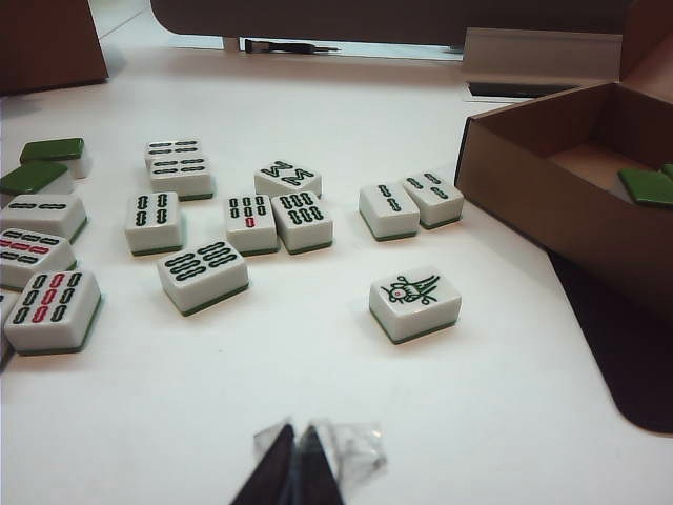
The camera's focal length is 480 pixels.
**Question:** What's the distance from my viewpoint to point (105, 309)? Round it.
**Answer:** approximately 28 cm

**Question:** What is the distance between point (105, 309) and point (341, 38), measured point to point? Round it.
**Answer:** approximately 53 cm

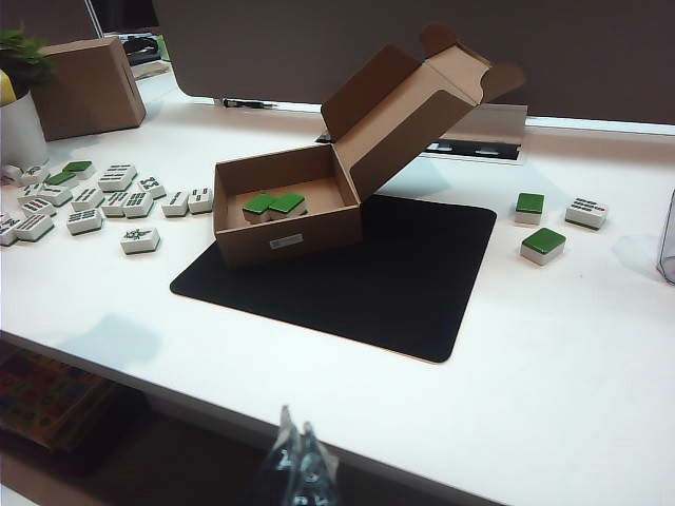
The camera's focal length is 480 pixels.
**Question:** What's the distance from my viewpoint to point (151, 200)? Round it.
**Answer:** approximately 78 cm

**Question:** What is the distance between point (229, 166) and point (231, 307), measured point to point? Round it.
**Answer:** approximately 27 cm

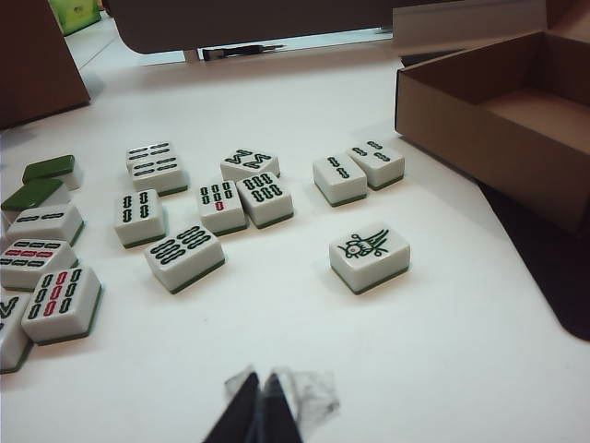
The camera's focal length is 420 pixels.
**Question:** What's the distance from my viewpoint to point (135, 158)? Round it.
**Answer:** approximately 40 cm

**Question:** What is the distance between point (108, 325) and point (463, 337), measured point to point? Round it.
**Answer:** approximately 22 cm

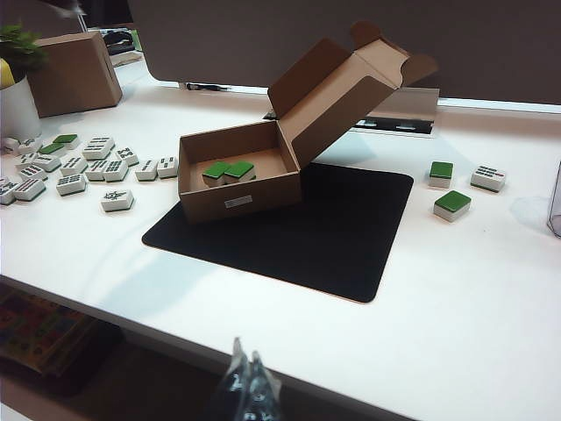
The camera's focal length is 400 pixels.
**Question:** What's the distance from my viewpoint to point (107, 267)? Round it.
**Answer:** approximately 58 cm

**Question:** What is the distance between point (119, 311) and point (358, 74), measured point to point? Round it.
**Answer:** approximately 51 cm

